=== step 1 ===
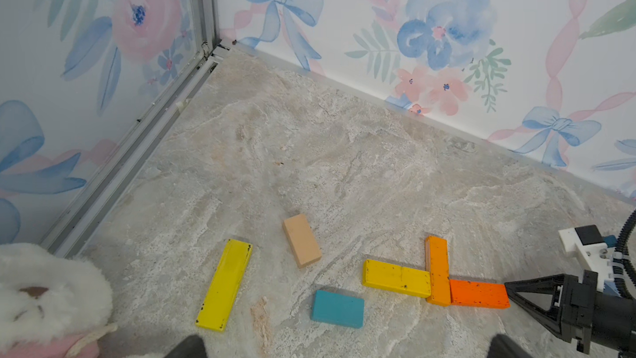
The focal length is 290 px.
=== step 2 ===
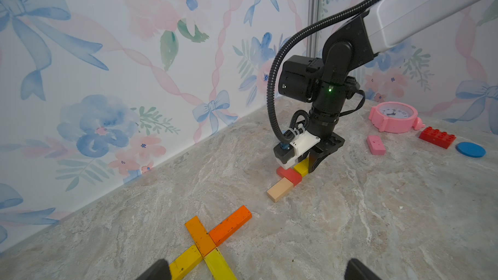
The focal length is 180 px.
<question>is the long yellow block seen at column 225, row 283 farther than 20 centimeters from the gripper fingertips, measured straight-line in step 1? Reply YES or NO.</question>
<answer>YES.</answer>
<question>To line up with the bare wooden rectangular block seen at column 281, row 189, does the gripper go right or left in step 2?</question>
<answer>Right.</answer>
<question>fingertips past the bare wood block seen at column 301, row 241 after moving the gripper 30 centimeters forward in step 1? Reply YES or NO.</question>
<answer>YES.</answer>
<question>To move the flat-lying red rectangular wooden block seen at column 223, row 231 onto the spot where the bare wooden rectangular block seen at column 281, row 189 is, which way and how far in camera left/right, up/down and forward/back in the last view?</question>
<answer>12.2 centimeters to the right; 7.0 centimeters up; 5.7 centimeters forward.</answer>
